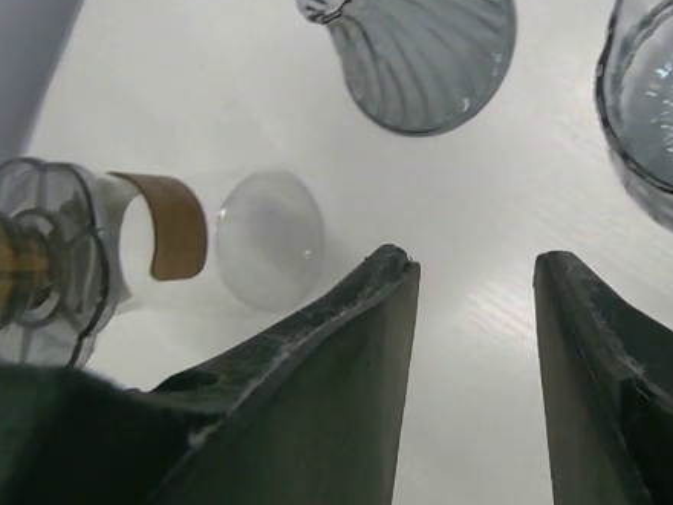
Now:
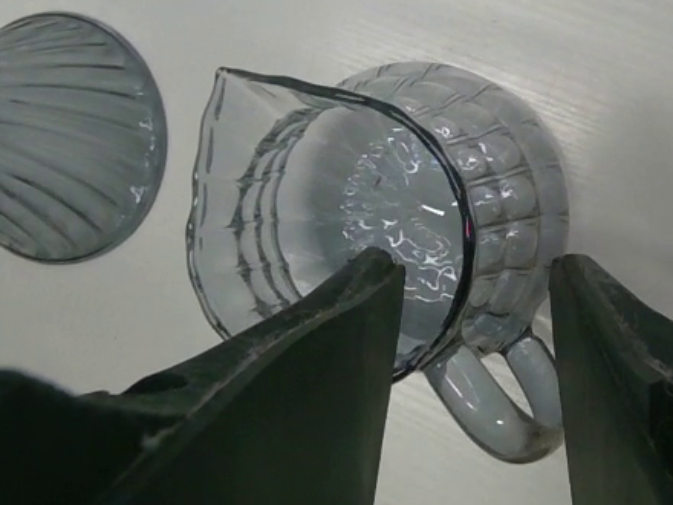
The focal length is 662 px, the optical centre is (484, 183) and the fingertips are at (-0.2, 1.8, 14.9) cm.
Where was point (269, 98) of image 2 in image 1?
out of view
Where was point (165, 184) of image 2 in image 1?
[508, 79]
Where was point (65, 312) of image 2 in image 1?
[408, 175]
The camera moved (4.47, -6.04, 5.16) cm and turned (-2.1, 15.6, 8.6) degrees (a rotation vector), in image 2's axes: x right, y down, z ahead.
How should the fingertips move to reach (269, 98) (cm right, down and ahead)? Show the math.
Match in image 1: out of view, so can't triangulate
Depth: about 17.4 cm
Right of the camera = (x - centre x) * depth / focal length = (269 - 484) * 17.4 / 662 = -5.7 cm
Down from the camera = (y - centre y) * depth / focal length = (98 - 183) * 17.4 / 662 = -2.2 cm
From the fingertips = (right, down, depth) - fingertips = (-5.7, -2.2, 17.4) - (-0.2, 1.8, 14.9) = (-5.5, -4.0, 2.5) cm
Between the fingers? no
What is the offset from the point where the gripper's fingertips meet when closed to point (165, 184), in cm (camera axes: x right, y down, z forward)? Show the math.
Match in image 1: (508, 79)
Lens distortion: small
Corrected for the turn = (508, 79) rotated by (2.1, -15.6, -8.6) degrees = (306, 62)
Disparity in x = 306 - 165 = 141 px
Pixels from centre = 306 - 484 = -178 px
Depth = (focal length * move right - pixels from centre * move ahead) / disparity = (662 * 4.47 - (-178) * 5.16) / 141 = (2959.14 - (-918.48)) / 141 = 3877.62 / 141 = 27.5 cm
Right of the camera = (x - centre x) * depth / focal length = (165 - 484) * 27.5 / 662 = -13.3 cm
Down from the camera = (y - centre y) * depth / focal length = (184 - 183) * 27.5 / 662 = 0.0 cm
From the fingertips = (right, down, depth) - fingertips = (-13.3, 0.0, 27.5) - (-0.2, 1.8, 14.9) = (-13.1, -1.8, 12.6) cm
Between the fingers? no
